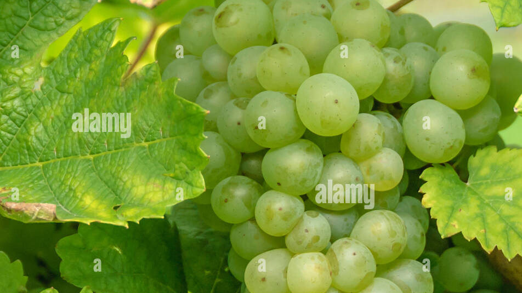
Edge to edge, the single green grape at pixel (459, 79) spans 1.7 cm.
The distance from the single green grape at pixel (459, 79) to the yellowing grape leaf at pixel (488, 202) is 3.6 cm.
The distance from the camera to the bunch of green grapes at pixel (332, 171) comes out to 31.9 cm.
